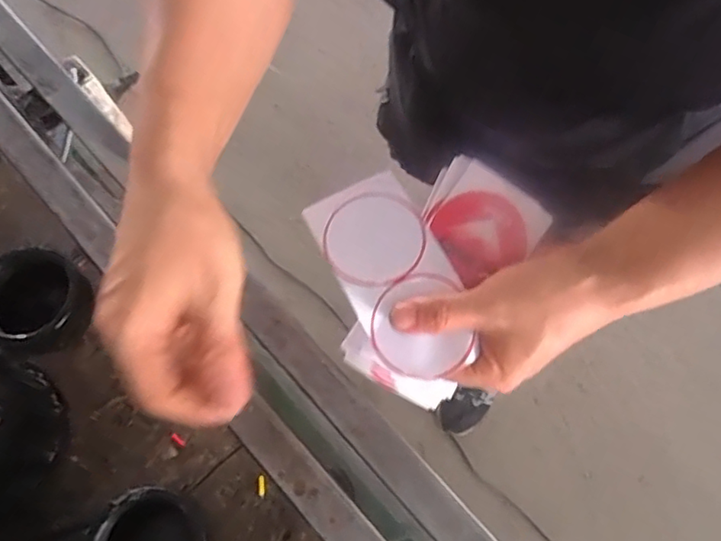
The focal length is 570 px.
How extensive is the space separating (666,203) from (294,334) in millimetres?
335

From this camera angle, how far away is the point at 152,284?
307mm

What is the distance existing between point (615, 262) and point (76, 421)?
17.48 inches

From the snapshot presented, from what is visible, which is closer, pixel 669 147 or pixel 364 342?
pixel 364 342

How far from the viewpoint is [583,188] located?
1.697 ft

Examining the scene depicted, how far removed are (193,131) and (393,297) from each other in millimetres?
156

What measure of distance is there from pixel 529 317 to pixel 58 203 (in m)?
0.479

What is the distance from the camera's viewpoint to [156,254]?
0.309 meters

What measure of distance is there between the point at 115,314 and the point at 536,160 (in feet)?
1.339

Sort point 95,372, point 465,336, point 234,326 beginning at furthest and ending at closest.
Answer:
point 95,372, point 465,336, point 234,326

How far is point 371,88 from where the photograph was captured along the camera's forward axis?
1.674 m

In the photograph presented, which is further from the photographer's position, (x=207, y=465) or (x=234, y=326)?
(x=207, y=465)

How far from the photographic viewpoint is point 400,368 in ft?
1.195

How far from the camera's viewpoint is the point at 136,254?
311mm

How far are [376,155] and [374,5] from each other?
16.94 inches

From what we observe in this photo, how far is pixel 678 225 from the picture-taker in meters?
0.336

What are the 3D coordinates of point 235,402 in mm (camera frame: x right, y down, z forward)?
(-67, 72, 315)

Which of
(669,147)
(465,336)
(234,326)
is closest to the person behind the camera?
(234,326)

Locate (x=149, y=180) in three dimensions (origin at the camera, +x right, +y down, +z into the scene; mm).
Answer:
(-116, -50, 325)

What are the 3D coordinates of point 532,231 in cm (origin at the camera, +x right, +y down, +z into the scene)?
(11.9, -2.7, 38.4)

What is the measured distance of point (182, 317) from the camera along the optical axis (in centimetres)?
32.4

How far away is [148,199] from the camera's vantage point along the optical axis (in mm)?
324

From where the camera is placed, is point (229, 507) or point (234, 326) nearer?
point (234, 326)
